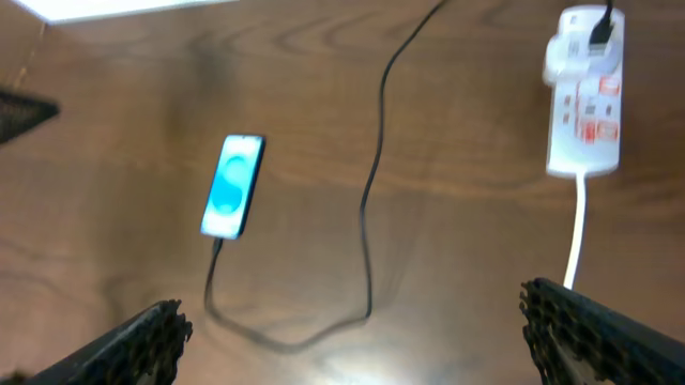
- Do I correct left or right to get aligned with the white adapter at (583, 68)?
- Right.
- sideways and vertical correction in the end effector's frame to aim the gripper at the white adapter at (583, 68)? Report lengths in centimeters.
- Right: 25.7 cm, up: 3.8 cm.
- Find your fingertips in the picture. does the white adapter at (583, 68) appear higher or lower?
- Higher.
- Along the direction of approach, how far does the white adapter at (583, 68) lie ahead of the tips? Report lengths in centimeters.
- 31.6 cm.
